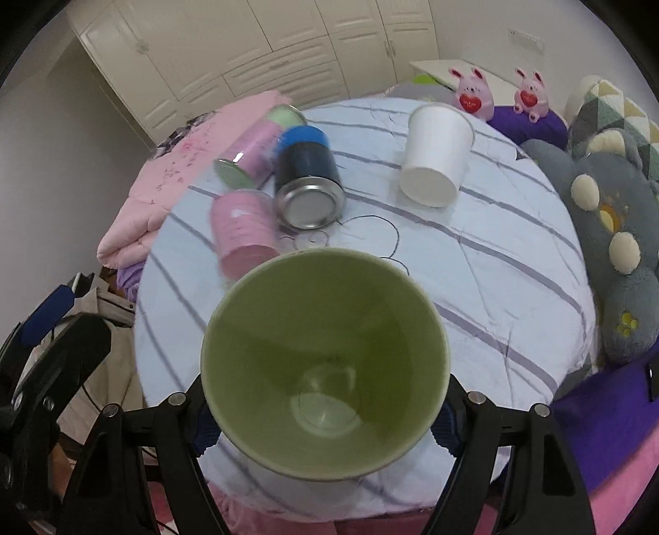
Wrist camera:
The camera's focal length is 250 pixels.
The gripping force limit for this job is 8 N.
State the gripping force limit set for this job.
8 N
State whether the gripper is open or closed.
The gripper is partly open, with its jaws spread around a green cup.
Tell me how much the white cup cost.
Can't tell from the photo.
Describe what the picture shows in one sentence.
A gripper holds a green cup over a round table with a striped white cover, where a white cup and several cans or cylindrical containers sit, with plush toys and pink and purple fabric nearby.
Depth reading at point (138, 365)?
~22.6 centimeters
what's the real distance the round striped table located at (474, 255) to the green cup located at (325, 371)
~14.4 centimeters
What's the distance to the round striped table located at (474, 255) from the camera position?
~17.8 centimeters
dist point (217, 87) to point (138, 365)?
~194.2 centimeters
